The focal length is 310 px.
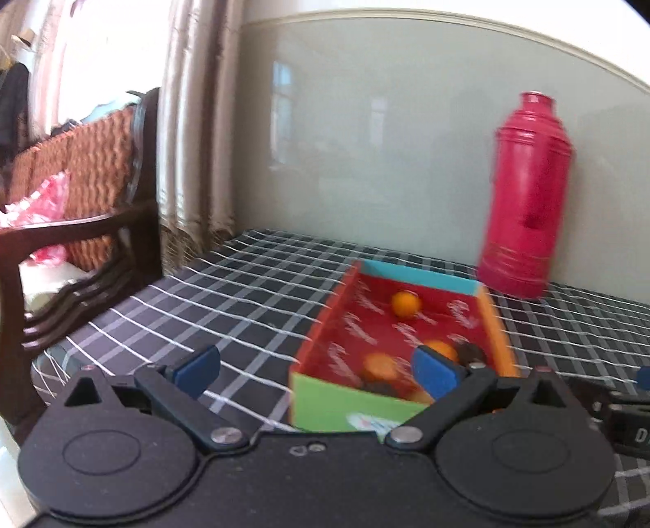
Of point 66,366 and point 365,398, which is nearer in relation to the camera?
point 365,398

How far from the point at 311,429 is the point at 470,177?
0.544m

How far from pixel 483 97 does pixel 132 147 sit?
817mm

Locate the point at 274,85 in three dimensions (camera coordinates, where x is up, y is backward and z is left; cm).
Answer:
(41.4, -61.6, 11.4)

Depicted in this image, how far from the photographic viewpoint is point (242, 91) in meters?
0.644

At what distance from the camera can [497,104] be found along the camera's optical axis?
1.573 feet

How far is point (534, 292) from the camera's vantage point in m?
0.436

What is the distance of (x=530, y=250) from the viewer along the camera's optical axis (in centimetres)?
42.0

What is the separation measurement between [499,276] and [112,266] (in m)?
0.840

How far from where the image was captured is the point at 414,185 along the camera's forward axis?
58.7 centimetres

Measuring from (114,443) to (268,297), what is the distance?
1.138 ft

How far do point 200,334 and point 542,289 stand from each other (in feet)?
1.768

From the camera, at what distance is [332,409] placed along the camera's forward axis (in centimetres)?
18.2

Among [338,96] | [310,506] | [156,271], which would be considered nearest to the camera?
[310,506]

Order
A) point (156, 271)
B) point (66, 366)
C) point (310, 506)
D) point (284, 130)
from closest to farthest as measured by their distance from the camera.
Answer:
point (310, 506) → point (66, 366) → point (284, 130) → point (156, 271)

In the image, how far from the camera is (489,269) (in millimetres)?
481

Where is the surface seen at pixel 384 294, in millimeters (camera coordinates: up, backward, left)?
(-39, -389, -77)

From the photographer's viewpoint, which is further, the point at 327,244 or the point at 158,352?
the point at 327,244

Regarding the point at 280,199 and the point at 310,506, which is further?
the point at 280,199

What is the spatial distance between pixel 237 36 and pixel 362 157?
409 millimetres

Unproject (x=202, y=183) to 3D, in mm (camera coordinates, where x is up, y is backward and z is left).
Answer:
(180, -621, 268)

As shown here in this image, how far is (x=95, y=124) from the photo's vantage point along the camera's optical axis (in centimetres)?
67.8

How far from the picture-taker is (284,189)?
68.2 cm
